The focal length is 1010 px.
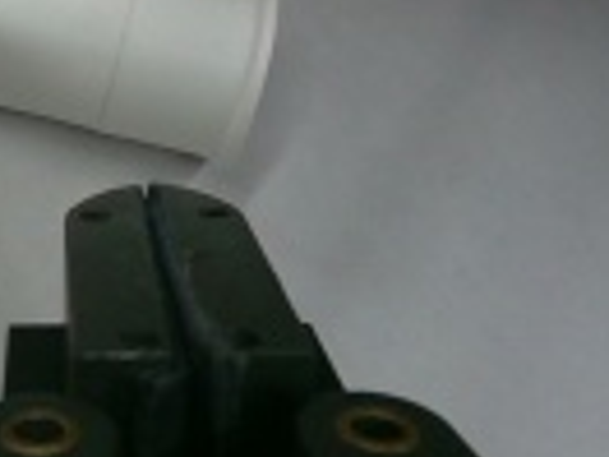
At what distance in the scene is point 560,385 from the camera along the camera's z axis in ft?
0.516

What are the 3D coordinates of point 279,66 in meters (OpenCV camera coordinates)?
(-0.005, -0.027, 0.167)

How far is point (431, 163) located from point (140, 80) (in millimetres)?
58

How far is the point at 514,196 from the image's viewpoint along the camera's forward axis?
0.172 meters

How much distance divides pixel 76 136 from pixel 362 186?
0.149 feet

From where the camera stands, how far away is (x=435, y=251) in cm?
16.1

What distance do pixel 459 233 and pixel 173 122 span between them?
0.170 feet

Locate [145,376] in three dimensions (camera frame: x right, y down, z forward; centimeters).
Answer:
(-1.1, 1.0, 7.1)

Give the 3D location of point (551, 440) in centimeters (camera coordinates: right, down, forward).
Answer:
(3.3, 2.9, 15.2)

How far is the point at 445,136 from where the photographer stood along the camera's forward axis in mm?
174

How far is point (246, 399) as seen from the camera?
7.2cm

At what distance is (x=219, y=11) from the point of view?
0.134 m

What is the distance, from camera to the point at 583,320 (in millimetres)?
165

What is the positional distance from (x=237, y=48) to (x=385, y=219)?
0.040 meters

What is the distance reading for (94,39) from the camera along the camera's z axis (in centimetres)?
12.6

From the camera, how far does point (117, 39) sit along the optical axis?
128mm

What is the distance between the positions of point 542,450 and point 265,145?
0.191 ft

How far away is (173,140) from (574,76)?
0.085 metres
